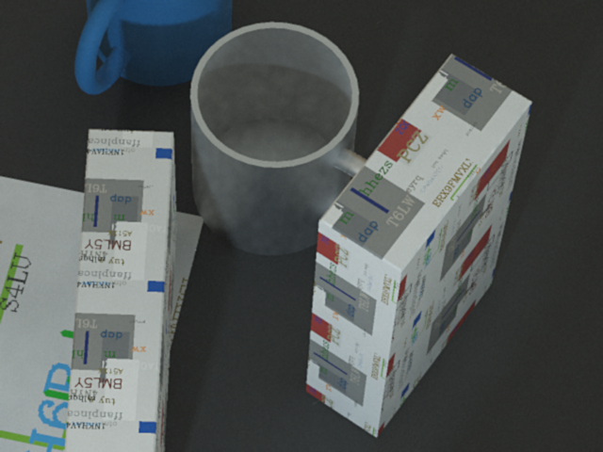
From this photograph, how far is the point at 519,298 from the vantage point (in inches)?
45.86

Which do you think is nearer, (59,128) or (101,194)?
(101,194)

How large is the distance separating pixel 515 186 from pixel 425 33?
96mm

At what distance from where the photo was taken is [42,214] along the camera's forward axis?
1.177 metres

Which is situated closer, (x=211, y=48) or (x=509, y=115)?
(x=509, y=115)

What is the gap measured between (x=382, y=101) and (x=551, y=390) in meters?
0.172

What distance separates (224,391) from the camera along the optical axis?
113.8 cm

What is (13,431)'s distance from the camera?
1125 millimetres

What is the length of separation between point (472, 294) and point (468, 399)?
1.93 inches

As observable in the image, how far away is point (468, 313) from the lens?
1157 millimetres

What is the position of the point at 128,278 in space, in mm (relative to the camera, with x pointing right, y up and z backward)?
(-75, -23, -1059)

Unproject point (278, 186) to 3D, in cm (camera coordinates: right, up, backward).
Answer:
(-1.0, 1.8, -111.0)

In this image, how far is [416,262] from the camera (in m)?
0.991

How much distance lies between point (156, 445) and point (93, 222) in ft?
0.340

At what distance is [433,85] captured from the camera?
1016 mm

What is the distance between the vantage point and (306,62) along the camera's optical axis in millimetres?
1148

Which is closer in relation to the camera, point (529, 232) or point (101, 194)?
point (101, 194)

